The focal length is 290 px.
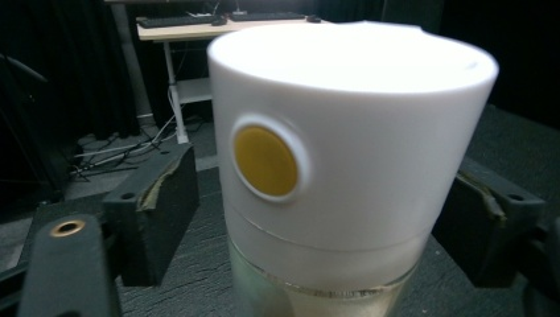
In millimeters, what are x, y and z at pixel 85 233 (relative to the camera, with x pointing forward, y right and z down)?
(66, -45, 17)

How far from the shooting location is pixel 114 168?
168.9cm

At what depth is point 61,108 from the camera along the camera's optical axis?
1.78 metres

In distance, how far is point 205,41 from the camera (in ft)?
6.80

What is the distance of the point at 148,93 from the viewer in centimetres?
204.3

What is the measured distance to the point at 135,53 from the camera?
6.560 ft

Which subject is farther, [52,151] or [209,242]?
[52,151]

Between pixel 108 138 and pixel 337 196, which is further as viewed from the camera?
pixel 108 138

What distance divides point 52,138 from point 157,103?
2.429 ft

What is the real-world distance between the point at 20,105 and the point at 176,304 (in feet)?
4.58

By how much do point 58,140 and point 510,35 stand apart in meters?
2.07

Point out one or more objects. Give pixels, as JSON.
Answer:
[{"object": "jar", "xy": [344, 172]}]

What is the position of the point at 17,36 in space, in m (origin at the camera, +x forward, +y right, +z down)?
(1.498, -1.377, -0.643)

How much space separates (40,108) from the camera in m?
1.41

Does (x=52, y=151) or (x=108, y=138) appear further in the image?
(x=108, y=138)

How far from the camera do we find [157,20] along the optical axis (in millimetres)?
1720

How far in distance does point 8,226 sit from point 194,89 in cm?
123.4

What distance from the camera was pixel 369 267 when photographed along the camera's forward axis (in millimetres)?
70
